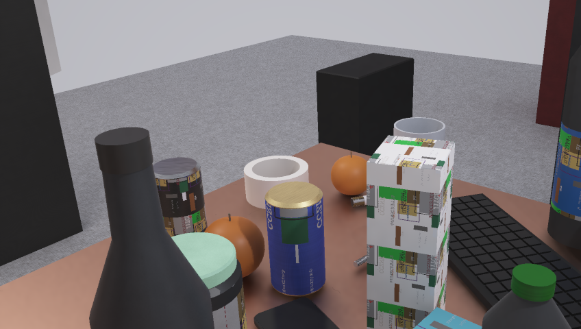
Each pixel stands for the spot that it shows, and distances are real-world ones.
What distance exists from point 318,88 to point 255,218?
1139mm

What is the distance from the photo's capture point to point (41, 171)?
2.440 metres

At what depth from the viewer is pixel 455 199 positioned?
0.864 m

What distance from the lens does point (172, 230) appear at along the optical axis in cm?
76.0

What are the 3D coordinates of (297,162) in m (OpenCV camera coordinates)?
(0.012, -0.003, 0.942)

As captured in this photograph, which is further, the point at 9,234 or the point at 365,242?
the point at 9,234

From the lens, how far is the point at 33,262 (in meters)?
2.420

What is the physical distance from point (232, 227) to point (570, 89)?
1.439 ft

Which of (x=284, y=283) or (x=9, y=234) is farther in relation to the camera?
(x=9, y=234)

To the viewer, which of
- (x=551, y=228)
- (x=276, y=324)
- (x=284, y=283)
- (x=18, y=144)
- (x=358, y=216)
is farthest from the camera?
(x=18, y=144)

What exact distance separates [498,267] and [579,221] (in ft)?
0.448

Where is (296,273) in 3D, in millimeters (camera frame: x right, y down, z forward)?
(7, 124, 672)

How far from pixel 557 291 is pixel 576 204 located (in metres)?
0.142

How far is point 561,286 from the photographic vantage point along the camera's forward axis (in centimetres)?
65.3

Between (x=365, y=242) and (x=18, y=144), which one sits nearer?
(x=365, y=242)

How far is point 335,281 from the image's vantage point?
71.5 cm

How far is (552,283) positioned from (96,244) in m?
0.615

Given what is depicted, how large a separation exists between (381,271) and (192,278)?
26.2cm

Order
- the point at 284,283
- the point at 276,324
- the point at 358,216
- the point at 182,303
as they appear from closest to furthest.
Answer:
the point at 182,303, the point at 276,324, the point at 284,283, the point at 358,216

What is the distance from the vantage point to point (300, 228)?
25.62 inches

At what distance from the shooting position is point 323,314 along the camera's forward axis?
644 millimetres

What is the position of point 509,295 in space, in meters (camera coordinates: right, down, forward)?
(0.165, 0.099, 0.445)

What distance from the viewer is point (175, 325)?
1.138 ft
